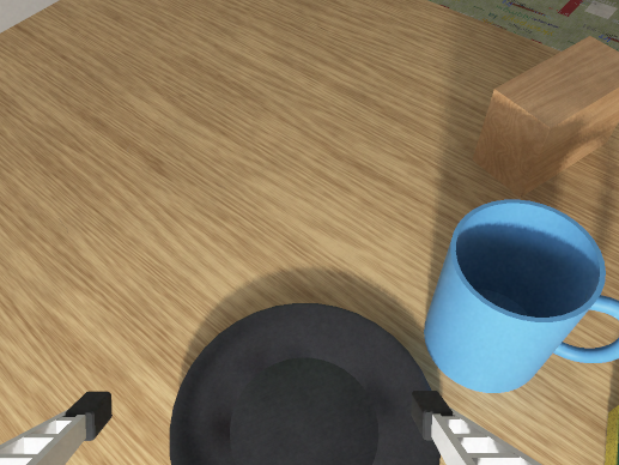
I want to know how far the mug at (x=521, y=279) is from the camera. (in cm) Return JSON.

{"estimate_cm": 40.2}

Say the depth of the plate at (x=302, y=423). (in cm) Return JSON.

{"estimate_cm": 37.2}

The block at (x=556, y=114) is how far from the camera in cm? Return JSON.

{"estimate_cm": 43.0}

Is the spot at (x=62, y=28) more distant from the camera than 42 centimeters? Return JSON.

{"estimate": true}

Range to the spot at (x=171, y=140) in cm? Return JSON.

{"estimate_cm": 54.6}

